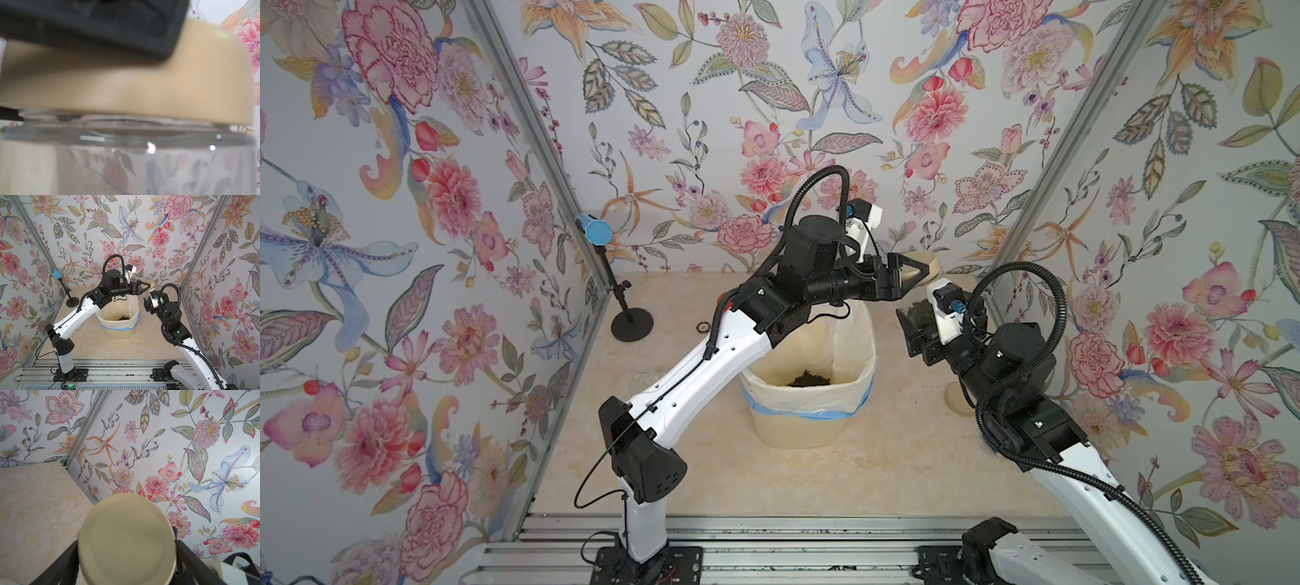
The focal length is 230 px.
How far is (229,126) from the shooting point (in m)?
0.064

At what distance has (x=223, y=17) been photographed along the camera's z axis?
488 mm

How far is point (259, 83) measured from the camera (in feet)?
1.614

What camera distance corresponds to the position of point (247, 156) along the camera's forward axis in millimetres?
71

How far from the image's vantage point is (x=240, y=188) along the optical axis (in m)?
0.068
